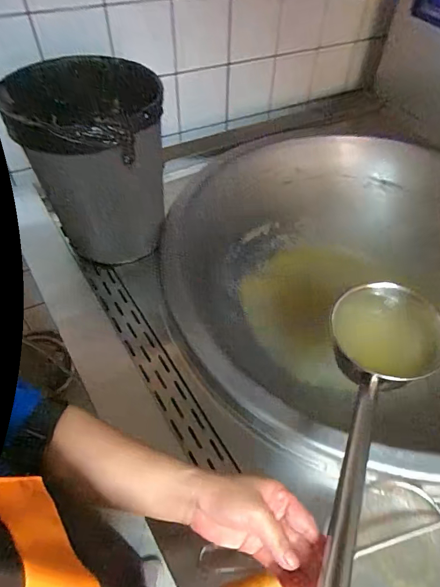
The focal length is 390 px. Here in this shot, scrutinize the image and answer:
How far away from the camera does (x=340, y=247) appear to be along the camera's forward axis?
3.475ft

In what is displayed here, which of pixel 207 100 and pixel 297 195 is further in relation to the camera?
pixel 207 100

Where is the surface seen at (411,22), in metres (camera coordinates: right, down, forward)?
(0.499, -0.699, 1.048)

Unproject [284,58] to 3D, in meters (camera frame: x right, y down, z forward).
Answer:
(0.172, -0.613, 1.072)

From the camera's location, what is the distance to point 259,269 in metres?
0.933

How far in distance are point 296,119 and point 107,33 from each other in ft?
1.509

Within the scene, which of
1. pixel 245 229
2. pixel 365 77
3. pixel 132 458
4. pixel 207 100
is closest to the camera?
pixel 132 458

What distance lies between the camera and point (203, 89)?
3.573 ft

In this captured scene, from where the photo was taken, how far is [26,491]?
0.782 ft

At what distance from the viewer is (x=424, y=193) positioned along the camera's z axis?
101.3 cm

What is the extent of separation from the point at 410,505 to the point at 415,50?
1.209 m

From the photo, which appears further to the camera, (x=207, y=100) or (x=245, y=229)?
(x=207, y=100)

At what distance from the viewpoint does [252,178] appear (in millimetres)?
972

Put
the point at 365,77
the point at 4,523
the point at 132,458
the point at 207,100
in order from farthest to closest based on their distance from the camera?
the point at 365,77
the point at 207,100
the point at 132,458
the point at 4,523

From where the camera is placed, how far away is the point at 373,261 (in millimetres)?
1046

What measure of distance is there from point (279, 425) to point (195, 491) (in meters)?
0.237

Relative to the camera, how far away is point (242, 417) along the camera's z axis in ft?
1.955

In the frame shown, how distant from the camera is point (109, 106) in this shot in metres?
0.638

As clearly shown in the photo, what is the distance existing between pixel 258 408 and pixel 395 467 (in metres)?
0.197

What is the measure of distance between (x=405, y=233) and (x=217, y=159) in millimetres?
532

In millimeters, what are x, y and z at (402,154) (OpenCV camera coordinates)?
(471, -353, 1012)

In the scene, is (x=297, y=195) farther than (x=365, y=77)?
No

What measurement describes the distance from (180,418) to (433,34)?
3.886 feet
